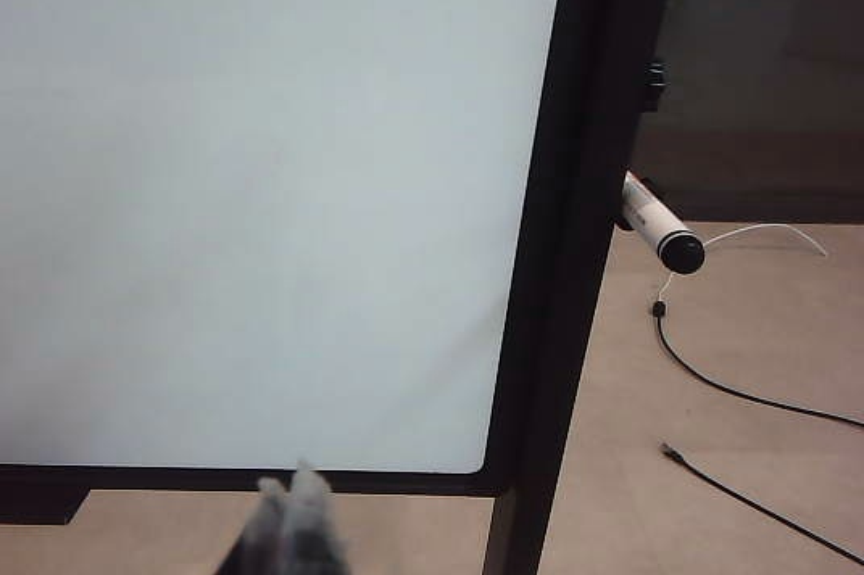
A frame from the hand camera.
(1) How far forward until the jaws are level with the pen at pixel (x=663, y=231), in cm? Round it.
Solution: 18cm
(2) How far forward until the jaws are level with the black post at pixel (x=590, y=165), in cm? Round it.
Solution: 21cm
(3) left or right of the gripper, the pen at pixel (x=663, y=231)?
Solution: right
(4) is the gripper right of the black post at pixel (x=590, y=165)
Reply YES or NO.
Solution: NO
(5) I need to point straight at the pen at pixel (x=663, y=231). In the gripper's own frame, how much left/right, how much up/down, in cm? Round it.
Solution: right 12cm, down 6cm
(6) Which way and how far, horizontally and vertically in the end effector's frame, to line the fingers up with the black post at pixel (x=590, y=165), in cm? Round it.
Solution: right 10cm, down 5cm
